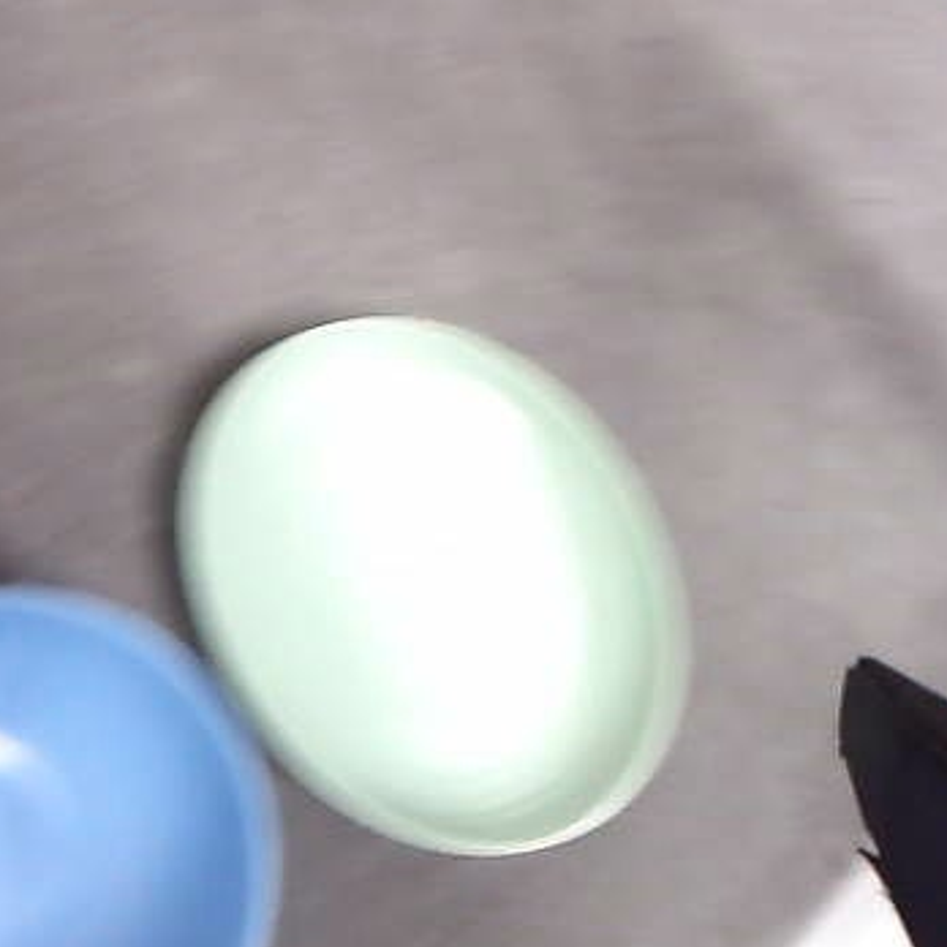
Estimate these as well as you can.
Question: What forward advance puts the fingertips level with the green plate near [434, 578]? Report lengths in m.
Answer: 0.303

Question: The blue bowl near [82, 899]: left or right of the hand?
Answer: left

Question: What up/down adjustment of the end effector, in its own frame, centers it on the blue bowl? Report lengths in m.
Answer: 0.184 down

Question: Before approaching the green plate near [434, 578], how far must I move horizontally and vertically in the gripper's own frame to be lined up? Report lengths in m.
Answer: 0.015 right / 0.151 down

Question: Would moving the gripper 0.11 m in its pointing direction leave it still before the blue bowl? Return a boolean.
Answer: true

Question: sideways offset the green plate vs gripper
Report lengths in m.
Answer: 0.015 right

